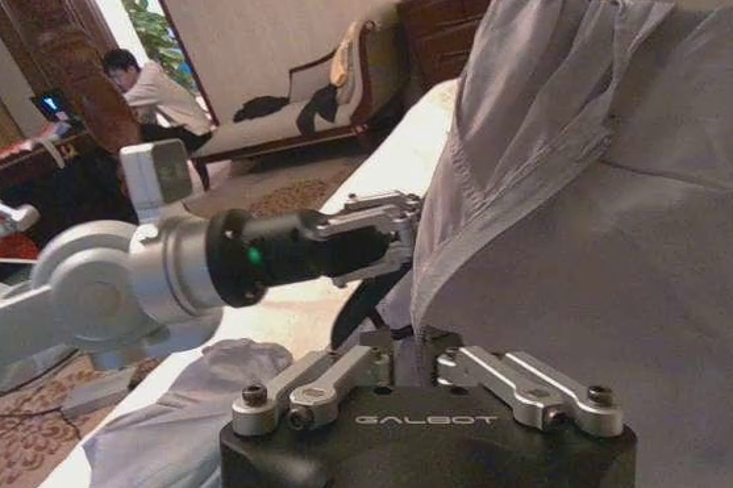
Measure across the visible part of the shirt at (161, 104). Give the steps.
Real size ≈ 53.6 cm
Opposite edges: (137, 83), (198, 135)
Apparent size = √((198 − 137)² + (135 − 83)²) = 80 px
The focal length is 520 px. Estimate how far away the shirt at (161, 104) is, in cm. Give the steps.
Distance from the camera = focal length × real size ÷ apparent size = 520 × 53.6 ÷ 80 = 348.4 cm
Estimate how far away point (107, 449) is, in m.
0.59
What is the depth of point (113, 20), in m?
4.96
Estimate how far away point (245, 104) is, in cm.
437.6
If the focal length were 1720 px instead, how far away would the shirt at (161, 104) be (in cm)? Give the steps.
Distance from the camera = focal length × real size ÷ apparent size = 1720 × 53.6 ÷ 80 = 1152.4 cm
